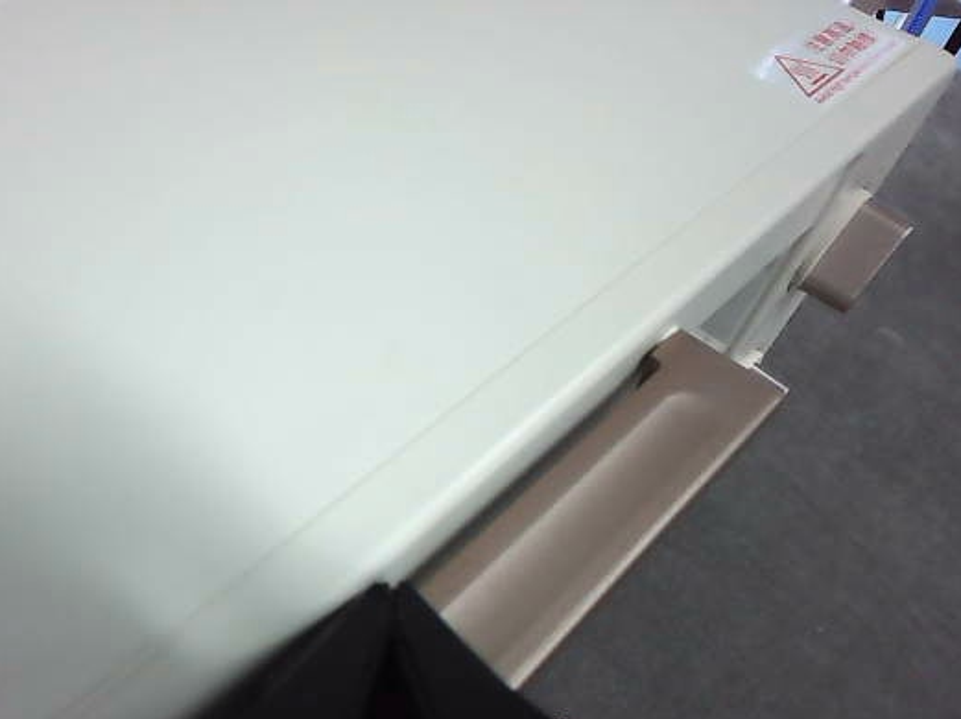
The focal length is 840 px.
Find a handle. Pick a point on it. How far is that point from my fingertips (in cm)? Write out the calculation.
Where the fingertips would meet: pixel (397, 644), depth ≈ 12.3 cm
Handle: pixel (596, 515), depth ≈ 15.5 cm
Forward = object depth - fingertip depth = 15.5 - 12.3 = 3.2 cm
Right of the fingertips ≈ 3.7 cm
Down from the fingertips ≈ -1.6 cm
Distance = √(forward² + right² + down²) = √(3.2² + 3.7² + (-1.6)²) = 5.1 cm
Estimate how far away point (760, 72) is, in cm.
22.1
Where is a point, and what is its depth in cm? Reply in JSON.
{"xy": [391, 592], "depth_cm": 12.6}
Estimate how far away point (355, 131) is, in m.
0.190
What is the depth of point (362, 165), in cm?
18.3
